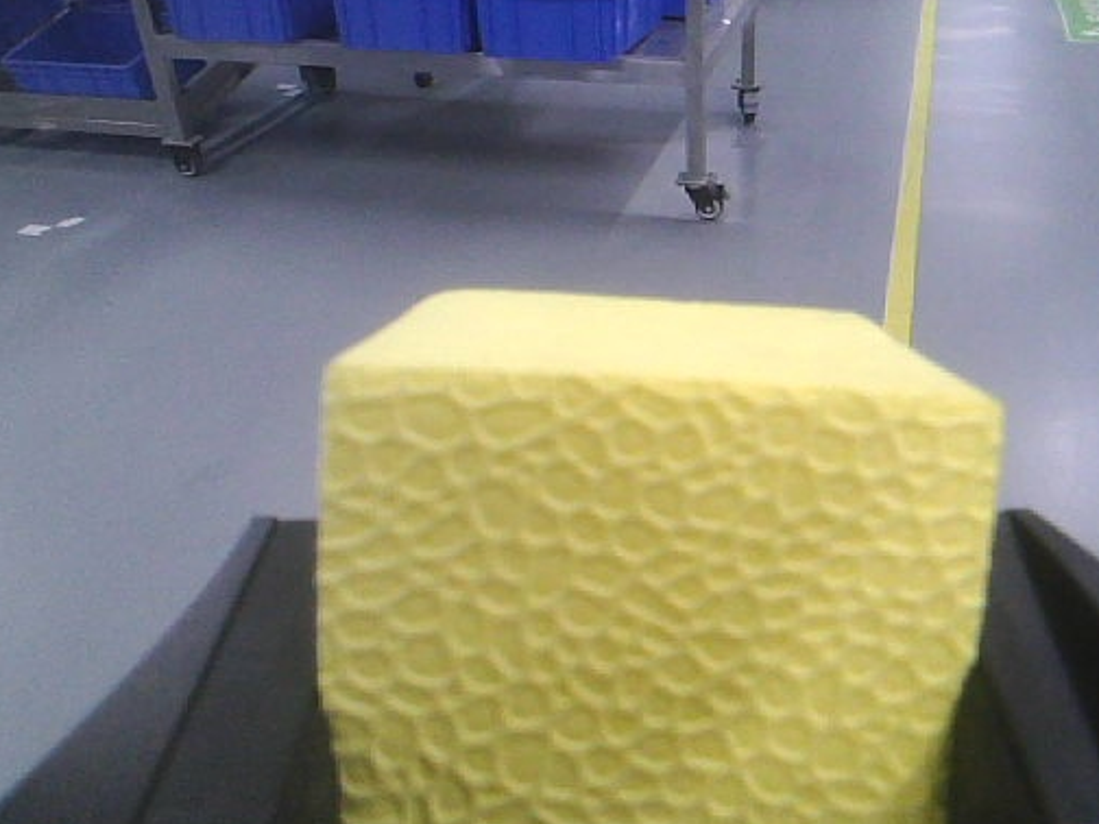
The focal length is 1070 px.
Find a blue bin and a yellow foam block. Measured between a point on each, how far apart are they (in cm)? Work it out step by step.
Blue bin: at (563, 3), depth ≈ 233.5 cm
Yellow foam block: at (655, 548), depth ≈ 8.1 cm
Gap across the image ≈ 66.8 cm
Depth gap = 233.5 - 8.1 = 225.4 cm
Distance = sqrt(gap across the image^2 + depth gap^2) = sqrt(66.8^2 + 225.4^2) = 235.1 cm
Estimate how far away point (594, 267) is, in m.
2.371
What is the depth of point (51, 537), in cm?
167.1
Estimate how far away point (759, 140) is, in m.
2.950
